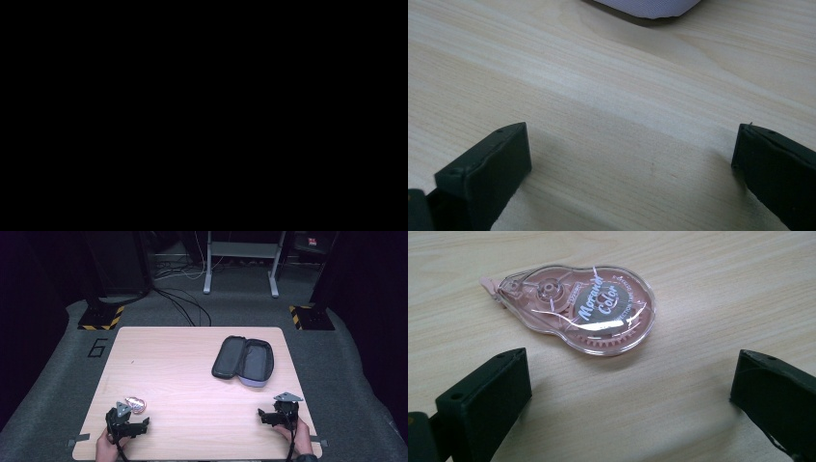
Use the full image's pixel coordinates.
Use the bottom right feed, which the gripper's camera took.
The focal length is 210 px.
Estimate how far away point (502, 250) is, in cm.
14.2
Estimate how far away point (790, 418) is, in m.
0.062
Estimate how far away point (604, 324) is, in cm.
9.9
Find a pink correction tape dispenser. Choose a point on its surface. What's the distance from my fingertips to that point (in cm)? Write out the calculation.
Where the fingertips would meet: at (629, 360), depth ≈ 11.4 cm
Pink correction tape dispenser: at (576, 307), depth ≈ 10.2 cm
Forward = object depth − fingertip depth = 10.2 − 11.4 = -1.2 cm
Right of the fingertips ≈ -2.7 cm
Down from the fingertips ≈ -2.7 cm
Straight-line distance = √(forward² + right² + down²) = √((-1.2)² + (-2.7)² + (-2.7)²) = 4.0 cm
